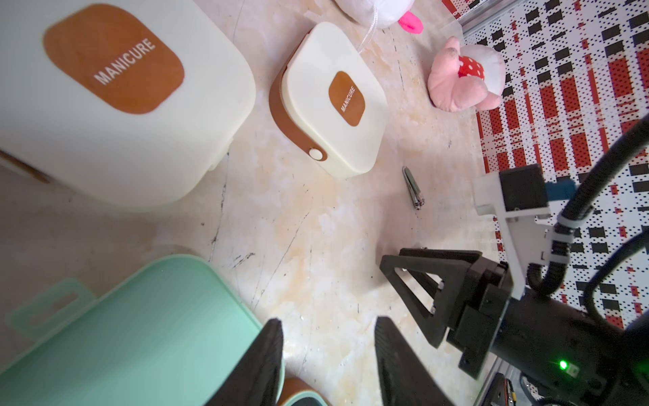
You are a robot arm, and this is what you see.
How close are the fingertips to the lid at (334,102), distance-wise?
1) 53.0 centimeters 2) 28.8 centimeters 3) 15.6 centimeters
3) 15.6 centimeters
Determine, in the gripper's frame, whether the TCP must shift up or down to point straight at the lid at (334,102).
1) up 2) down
1) up
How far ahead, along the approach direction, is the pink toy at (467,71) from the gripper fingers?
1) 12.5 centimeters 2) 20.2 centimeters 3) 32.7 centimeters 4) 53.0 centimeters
3) 32.7 centimeters
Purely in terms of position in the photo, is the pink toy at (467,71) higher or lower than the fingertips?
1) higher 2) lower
1) higher
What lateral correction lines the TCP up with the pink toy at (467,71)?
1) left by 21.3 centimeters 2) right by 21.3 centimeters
2) right by 21.3 centimeters
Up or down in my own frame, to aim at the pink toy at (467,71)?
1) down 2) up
2) up
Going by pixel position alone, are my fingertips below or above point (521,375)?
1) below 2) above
2) above
